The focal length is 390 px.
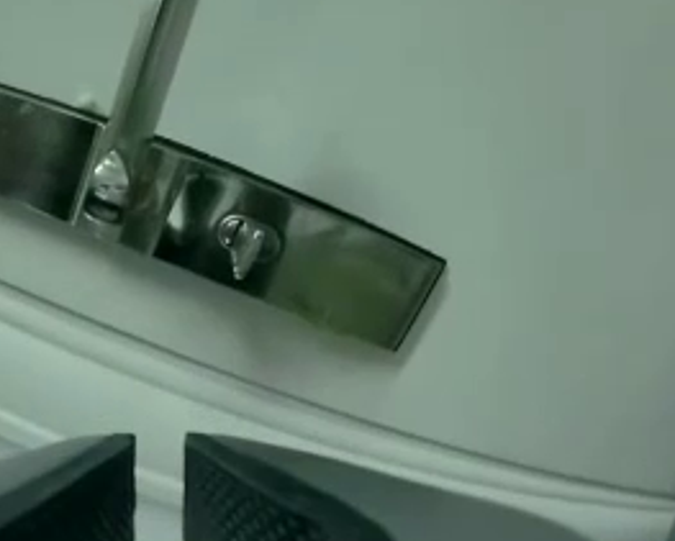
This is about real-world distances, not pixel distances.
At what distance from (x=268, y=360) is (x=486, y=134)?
0.202m

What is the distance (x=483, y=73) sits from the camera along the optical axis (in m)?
0.244

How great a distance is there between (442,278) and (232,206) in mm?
150

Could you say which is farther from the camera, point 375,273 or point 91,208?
point 375,273

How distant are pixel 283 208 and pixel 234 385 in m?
0.128

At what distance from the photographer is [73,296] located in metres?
0.205

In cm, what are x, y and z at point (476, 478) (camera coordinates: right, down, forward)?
(13.7, 18.5, 36.1)

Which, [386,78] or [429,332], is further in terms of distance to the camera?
[429,332]

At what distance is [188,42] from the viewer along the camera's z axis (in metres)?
0.183

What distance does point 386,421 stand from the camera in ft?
1.011

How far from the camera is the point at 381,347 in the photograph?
0.275m

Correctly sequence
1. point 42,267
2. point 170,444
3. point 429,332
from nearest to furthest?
point 42,267, point 170,444, point 429,332

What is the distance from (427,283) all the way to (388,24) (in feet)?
0.519

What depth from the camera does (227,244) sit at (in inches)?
8.48

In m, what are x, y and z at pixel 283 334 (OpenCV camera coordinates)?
(-0.033, 0.042, 0.257)

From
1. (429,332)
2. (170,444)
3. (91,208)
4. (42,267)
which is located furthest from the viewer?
(429,332)

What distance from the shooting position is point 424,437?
0.327 metres

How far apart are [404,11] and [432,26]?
2.0 centimetres

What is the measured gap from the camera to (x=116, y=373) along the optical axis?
8.95 inches

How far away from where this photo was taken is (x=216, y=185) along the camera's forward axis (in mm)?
203

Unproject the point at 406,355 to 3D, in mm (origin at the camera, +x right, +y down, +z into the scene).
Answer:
(50, 59, 291)

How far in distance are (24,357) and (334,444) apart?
23.8cm

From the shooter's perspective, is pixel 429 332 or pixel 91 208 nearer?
pixel 91 208
